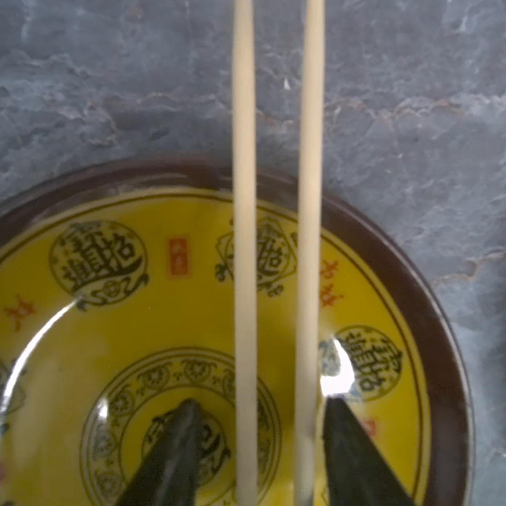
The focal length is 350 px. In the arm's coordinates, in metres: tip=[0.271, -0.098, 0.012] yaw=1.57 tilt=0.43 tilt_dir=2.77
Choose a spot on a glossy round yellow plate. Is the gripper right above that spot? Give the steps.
Glossy round yellow plate: pixel (46, 321)
Going straight down, the gripper lands at: (258, 403)
Error right in the picture ≈ -0.054 m
Error up in the picture ≈ 0.026 m
Picture right, in the arm's axes = (cos(yaw), sin(yaw)) = (cos(1.57), sin(1.57)) = (0.001, 1.000)
Picture up, in the arm's axes = (-sin(yaw), cos(yaw)) = (-1.000, 0.001)
Move = error right × picture right + error up × picture up = -0.054 × (0.001, 1.000) + 0.026 × (-1.000, 0.001) = (-0.026, -0.054) m
Target = tip + move = (0.271, -0.098) + (-0.026, -0.054) = (0.245, -0.152) m
Length of the move = √((-0.026)² + (-0.054)²) = 0.060 m
Lined up (within 0.02 m)? 0.060 ≥ 0.02, so no
